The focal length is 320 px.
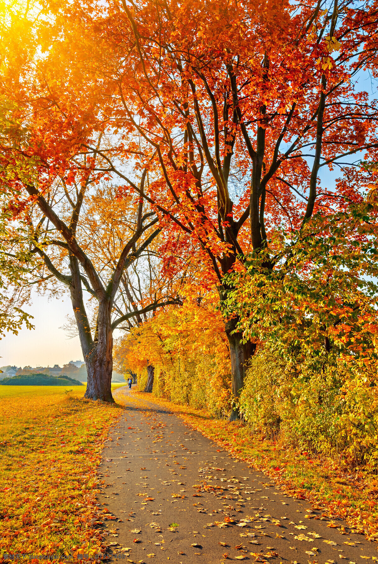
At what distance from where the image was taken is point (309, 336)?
6.17 meters

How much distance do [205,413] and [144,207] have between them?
11.6 meters

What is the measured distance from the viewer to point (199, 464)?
258 inches

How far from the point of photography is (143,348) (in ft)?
79.6

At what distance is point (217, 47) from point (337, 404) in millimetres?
8526

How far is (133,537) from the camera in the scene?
3605 mm

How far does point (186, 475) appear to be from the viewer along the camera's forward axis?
5871 mm

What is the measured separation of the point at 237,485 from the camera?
17.6 ft

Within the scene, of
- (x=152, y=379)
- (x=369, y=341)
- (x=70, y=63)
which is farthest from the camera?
(x=152, y=379)

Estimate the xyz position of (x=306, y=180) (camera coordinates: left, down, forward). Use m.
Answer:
(-4.45, -3.82, 12.07)

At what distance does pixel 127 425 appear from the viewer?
1131cm

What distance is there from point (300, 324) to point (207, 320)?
17.6 feet

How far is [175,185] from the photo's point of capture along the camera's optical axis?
11.1m

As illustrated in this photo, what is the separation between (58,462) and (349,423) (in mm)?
5539

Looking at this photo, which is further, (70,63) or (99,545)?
(70,63)

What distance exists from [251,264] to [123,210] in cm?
1257

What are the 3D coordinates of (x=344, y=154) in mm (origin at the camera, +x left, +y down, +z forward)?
(-4586, -3765, 9398)

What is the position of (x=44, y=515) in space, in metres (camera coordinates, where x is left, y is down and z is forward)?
(1.80, 2.92, 3.98)

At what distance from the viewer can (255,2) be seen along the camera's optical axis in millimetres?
7398

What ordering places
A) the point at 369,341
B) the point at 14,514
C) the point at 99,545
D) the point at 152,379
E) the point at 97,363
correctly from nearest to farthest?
the point at 99,545
the point at 14,514
the point at 369,341
the point at 97,363
the point at 152,379

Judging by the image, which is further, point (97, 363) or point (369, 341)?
point (97, 363)

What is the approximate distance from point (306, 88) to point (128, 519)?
10.7 metres

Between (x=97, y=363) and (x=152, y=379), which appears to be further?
(x=152, y=379)
